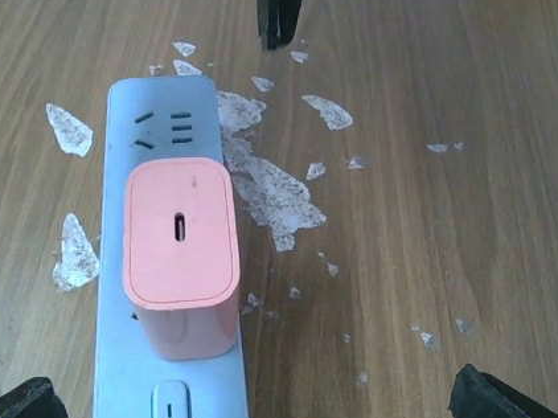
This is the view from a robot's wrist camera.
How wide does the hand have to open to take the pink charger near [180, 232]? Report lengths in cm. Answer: 2.7
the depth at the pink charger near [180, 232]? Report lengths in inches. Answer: 5.0
